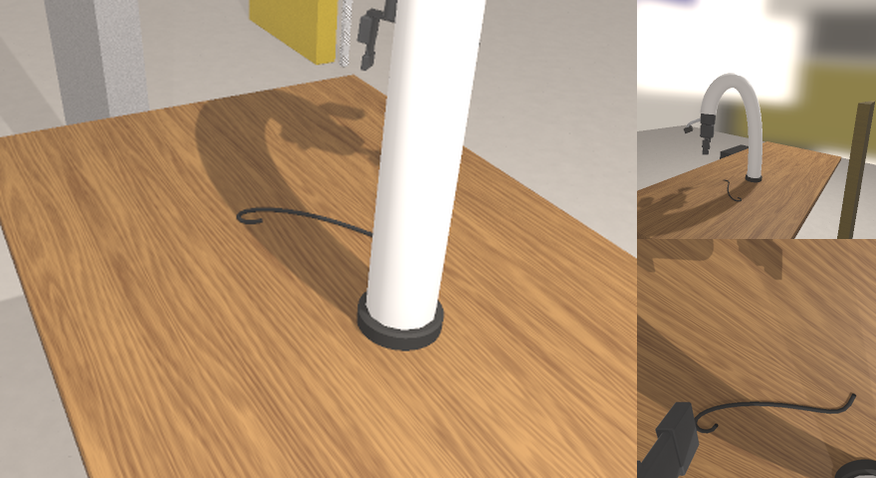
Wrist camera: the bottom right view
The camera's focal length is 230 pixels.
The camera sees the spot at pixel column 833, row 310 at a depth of ten inches.
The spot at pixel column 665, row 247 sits ten inches from the camera.
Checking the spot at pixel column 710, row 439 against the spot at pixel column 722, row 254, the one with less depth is the spot at pixel column 722, row 254.
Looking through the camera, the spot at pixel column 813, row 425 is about twelve inches away.
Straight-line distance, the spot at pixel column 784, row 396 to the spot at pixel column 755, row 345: three inches.
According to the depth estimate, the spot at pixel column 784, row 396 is twelve inches from the camera.
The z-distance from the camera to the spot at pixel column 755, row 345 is eleven inches.
